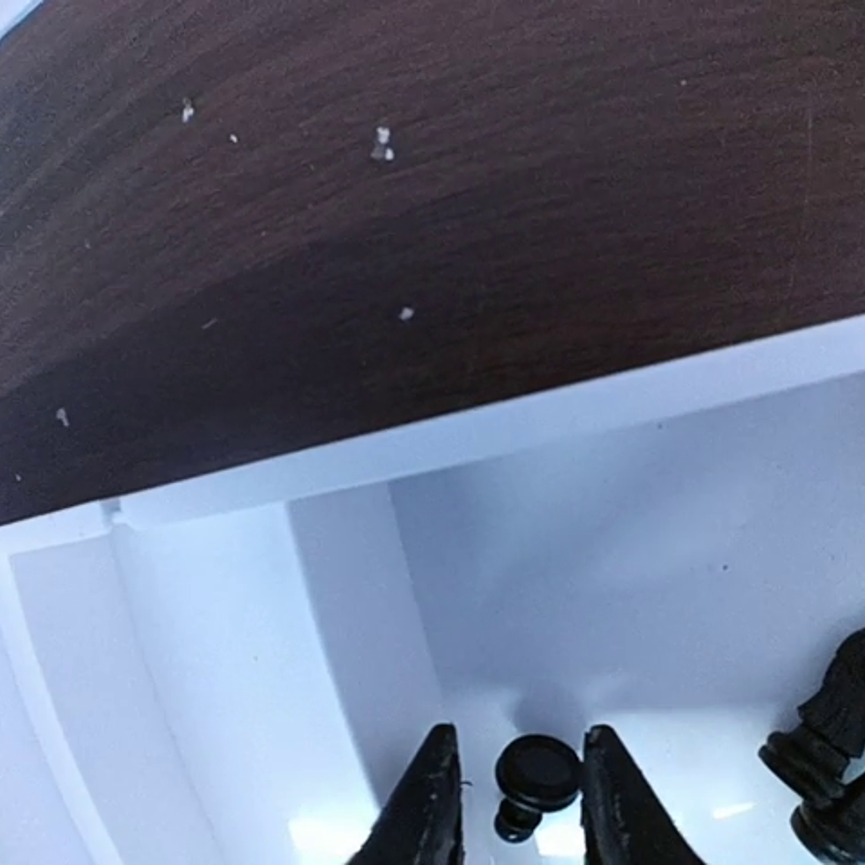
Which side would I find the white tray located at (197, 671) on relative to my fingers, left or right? Left.
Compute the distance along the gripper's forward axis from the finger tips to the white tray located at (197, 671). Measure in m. 0.027 meters.
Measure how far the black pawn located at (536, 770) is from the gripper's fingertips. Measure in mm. 6 millimeters.
